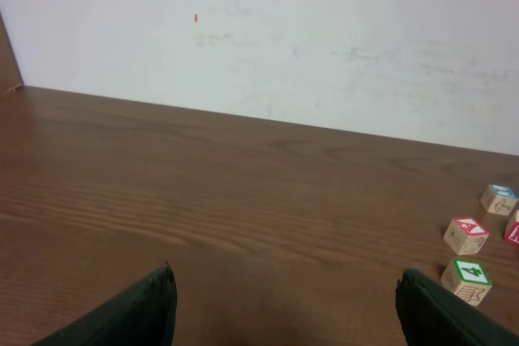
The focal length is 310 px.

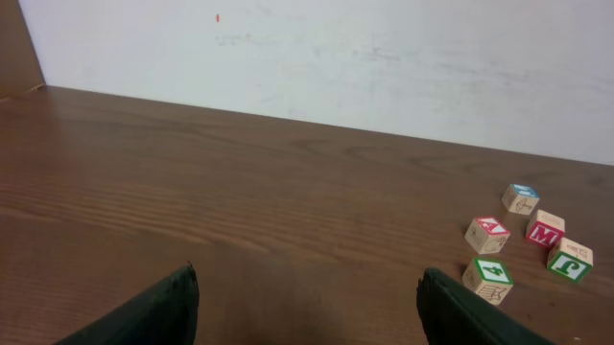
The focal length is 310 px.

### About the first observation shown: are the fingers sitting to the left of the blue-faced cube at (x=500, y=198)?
yes

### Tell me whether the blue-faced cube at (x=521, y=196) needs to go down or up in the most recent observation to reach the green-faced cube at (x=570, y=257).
down

